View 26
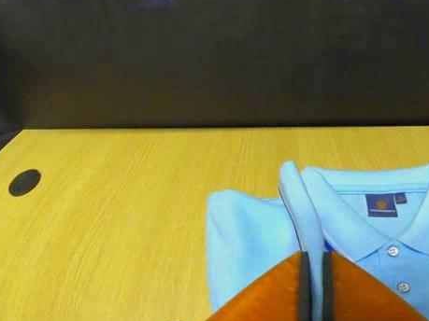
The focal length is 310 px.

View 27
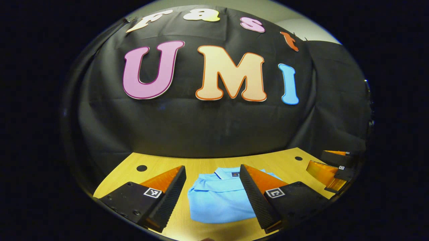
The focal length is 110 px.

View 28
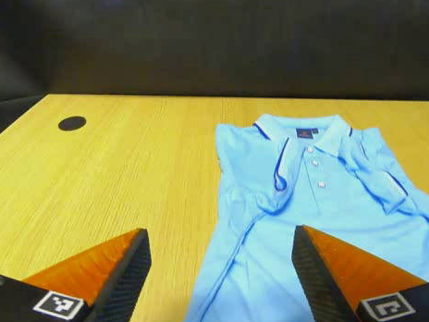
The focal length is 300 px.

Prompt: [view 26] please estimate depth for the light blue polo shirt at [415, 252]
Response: 0.166 m

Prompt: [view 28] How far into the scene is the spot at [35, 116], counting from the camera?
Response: 0.490 m

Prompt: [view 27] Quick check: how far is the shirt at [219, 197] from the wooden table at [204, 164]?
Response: 0.206 m

